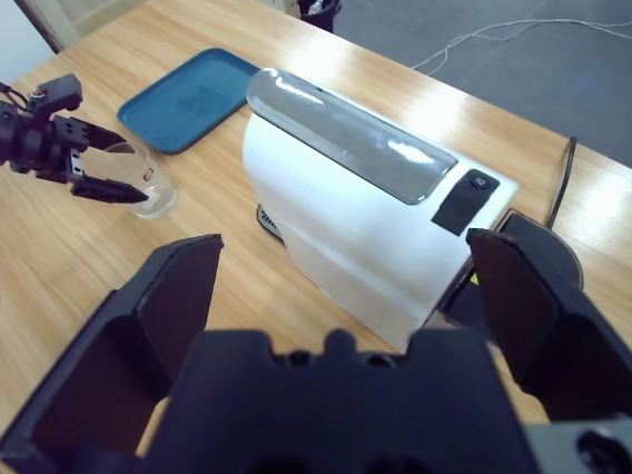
1. camera to the spot at 150,365 distance pls
Options: 8.0 cm | 3.7 cm
8.0 cm
2. What's the z-distance of the spot at 500,80 from the camera?
Options: 40.1 cm | 163.6 cm | 80.9 cm
163.6 cm
3. Using depth, how far is the spot at 616,378 from the spot at 381,49?
Options: 901.8 cm | 101.6 cm | 435.5 cm | 210.4 cm
210.4 cm
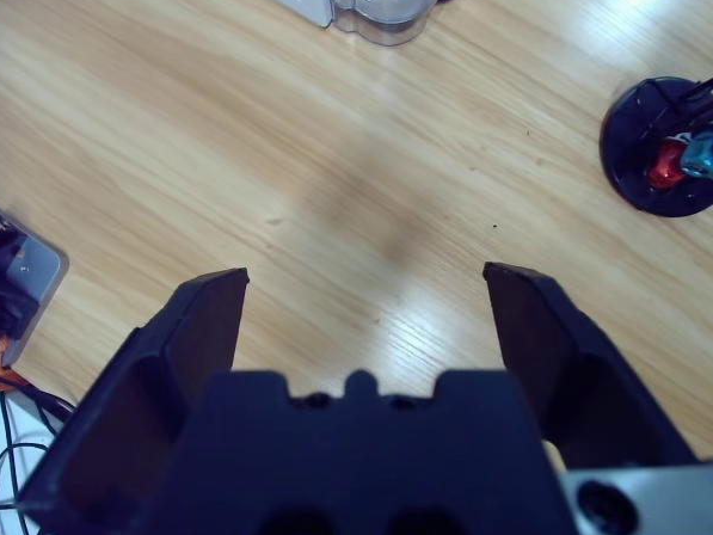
4. camera to the spot at 394,196 distance pls
Options: 62.7 cm | 13.6 cm | 29.2 cm | 134.8 cm
29.2 cm
5. What's the z-distance of the spot at 469,68 from the camera?
Options: 29.4 cm | 14.3 cm
29.4 cm
6. Using depth, how far is the spot at 469,68 from the spot at 658,127?
Options: 1.9 cm | 7.6 cm | 3.8 cm | 15.3 cm
15.3 cm
